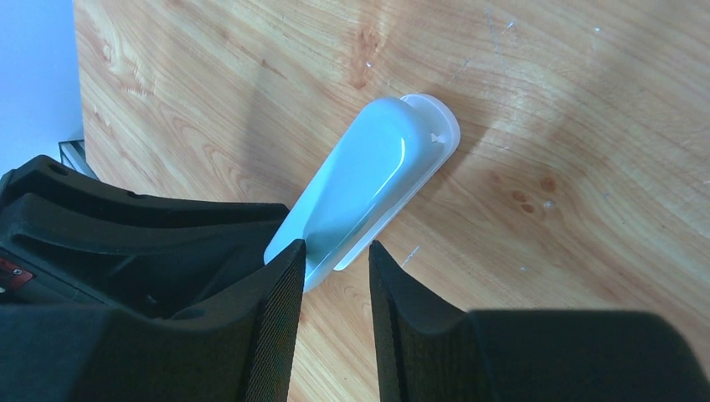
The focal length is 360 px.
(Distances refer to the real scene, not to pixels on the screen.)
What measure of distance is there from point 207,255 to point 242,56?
0.379 ft

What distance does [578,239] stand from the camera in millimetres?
125

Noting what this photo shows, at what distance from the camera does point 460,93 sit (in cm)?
13.6

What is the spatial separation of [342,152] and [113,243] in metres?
0.093

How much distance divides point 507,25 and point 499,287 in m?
0.100

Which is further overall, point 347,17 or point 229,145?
point 229,145

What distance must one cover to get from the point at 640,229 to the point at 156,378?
5.34 inches

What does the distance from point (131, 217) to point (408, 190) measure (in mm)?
127

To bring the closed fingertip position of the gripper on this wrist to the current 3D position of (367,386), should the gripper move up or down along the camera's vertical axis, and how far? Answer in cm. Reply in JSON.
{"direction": "down", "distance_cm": 9.5}

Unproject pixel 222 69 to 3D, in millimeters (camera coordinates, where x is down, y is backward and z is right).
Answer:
(-80, -221, -80)

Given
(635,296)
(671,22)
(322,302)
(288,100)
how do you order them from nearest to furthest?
(671,22), (635,296), (288,100), (322,302)

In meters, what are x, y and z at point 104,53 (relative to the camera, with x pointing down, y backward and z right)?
(-0.131, -0.320, -0.222)

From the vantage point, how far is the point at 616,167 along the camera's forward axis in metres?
0.113

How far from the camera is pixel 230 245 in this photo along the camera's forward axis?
0.570ft

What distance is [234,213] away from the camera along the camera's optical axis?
7.62 inches

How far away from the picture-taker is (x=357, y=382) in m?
0.225

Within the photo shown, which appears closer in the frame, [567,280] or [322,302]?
[567,280]

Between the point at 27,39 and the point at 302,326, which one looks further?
the point at 27,39

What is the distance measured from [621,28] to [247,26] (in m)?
0.172

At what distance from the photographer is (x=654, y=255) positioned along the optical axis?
113 millimetres

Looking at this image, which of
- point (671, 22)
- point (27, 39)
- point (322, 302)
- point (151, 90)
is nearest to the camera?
point (671, 22)

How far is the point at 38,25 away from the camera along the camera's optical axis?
377 millimetres

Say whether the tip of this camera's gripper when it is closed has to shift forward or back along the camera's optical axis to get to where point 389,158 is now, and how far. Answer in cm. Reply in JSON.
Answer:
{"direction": "back", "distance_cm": 3.1}

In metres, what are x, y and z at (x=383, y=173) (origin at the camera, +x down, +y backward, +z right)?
(-0.008, -0.121, 0.010)

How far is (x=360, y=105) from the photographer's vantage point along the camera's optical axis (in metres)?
0.166

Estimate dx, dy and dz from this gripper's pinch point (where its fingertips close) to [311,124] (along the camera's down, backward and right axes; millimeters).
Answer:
(-58, -39, -15)

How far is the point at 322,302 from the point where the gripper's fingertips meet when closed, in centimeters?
8.8
